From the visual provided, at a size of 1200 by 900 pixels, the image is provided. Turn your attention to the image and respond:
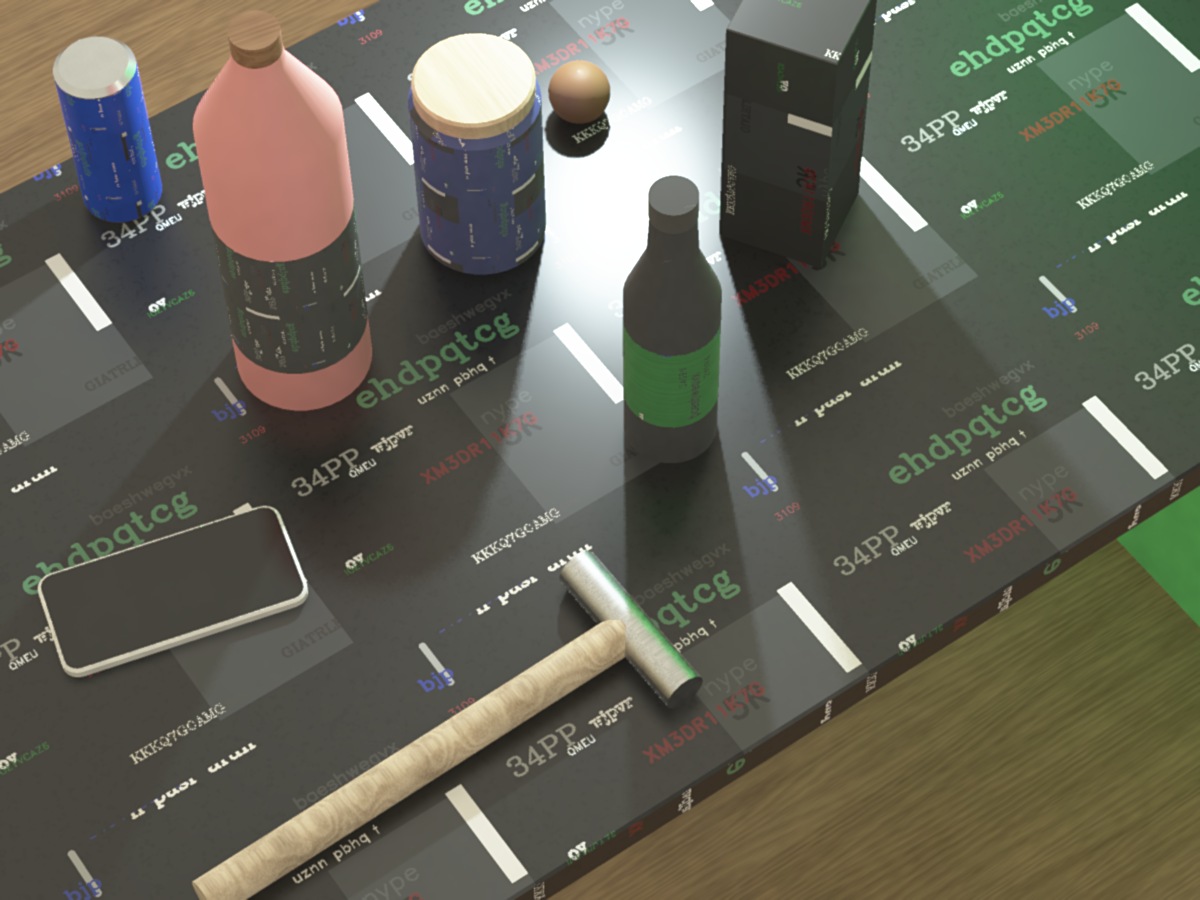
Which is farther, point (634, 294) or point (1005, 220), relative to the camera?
point (1005, 220)

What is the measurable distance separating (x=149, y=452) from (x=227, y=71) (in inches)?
11.80

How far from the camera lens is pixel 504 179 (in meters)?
1.906

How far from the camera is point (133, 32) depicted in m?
3.149

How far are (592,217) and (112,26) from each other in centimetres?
128.1

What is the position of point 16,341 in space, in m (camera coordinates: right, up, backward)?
(-0.381, 0.071, -1.961)

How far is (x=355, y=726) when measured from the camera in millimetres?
1796

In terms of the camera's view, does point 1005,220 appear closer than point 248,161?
No

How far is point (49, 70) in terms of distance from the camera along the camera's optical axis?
312.0 centimetres

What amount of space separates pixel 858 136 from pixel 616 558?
0.329 metres

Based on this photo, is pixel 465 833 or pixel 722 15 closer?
pixel 465 833

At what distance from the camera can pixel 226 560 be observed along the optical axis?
72.98 inches

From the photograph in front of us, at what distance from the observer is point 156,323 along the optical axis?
1968 mm

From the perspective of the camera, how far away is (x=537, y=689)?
1.781 meters

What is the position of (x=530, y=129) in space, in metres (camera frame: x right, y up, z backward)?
(-0.044, 0.202, -1.889)

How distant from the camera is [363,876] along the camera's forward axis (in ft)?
5.708

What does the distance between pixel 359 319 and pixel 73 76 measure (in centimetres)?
24.1
